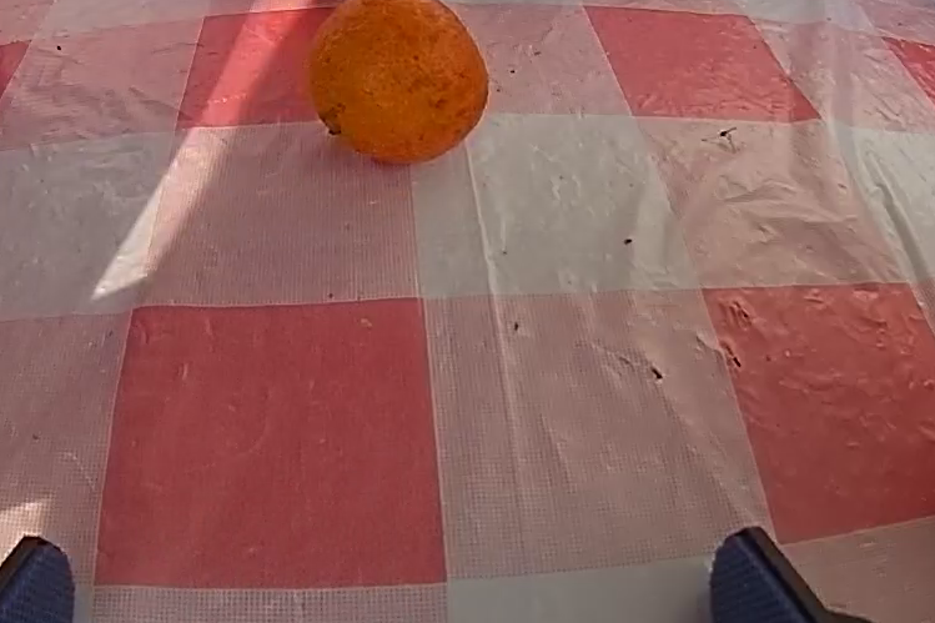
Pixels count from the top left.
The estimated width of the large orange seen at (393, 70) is 3.6 centimetres.
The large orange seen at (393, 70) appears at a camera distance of 14.2 centimetres.
